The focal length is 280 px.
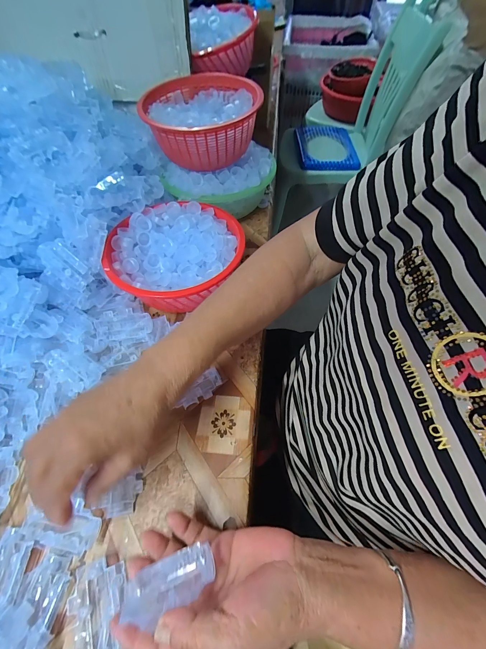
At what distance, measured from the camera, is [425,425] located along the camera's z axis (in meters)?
0.172

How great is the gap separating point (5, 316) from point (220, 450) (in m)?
0.280

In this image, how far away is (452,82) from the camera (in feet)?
2.542

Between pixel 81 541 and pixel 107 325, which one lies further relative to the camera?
pixel 107 325

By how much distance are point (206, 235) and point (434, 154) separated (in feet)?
0.852

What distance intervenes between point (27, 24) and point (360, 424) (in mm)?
810

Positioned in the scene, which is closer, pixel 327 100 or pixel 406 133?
pixel 406 133

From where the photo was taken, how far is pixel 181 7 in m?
0.508

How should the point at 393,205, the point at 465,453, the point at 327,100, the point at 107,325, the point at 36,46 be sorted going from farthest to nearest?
the point at 327,100
the point at 36,46
the point at 107,325
the point at 393,205
the point at 465,453

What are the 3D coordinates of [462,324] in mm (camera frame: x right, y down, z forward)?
(129, 0, 163)

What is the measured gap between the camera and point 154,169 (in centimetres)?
45.8

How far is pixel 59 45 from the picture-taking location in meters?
0.508

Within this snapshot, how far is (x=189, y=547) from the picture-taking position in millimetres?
228

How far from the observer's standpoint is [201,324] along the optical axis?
24.5 cm

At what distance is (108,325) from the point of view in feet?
1.157

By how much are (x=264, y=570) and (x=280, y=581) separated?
14 millimetres

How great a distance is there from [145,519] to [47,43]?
78.2 cm

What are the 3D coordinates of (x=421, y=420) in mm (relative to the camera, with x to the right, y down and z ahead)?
(112, 60, 174)

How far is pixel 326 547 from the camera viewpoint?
0.713 ft

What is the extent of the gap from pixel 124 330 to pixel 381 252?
298 millimetres

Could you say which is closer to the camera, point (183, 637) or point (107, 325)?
point (183, 637)

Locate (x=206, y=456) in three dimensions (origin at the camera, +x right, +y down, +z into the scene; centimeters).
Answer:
(-3.8, 13.9, 29.3)

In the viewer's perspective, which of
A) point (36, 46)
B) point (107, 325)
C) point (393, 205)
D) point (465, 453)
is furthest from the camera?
point (36, 46)
